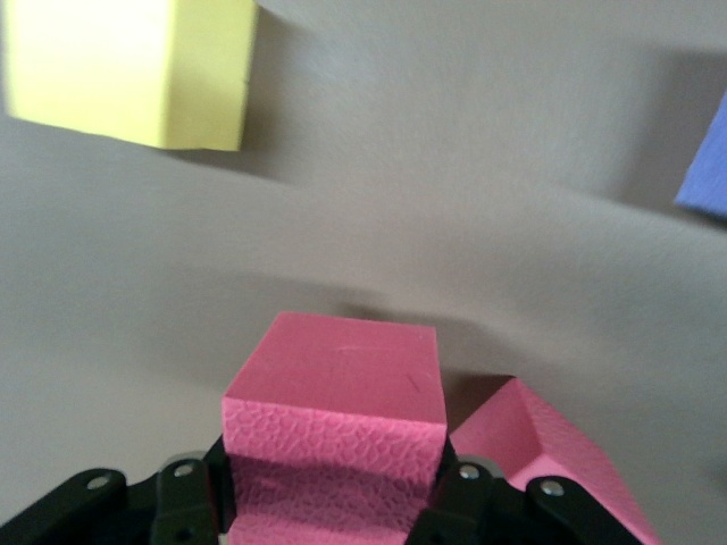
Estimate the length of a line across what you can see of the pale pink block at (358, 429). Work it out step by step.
Real span ~ 5.8 cm
Edges: (224, 429), (445, 429)
Apparent span = 445 - 224 = 221 px
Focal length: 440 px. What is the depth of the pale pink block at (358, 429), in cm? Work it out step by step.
Depth = focal length * real span / apparent span = 440 * 5.8 / 221 = 11.5 cm
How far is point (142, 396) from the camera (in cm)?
24.7
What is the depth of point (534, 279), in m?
0.198
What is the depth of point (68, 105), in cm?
14.8
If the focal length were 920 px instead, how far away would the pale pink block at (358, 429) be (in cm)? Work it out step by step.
Depth = focal length * real span / apparent span = 920 * 5.8 / 221 = 24.1 cm
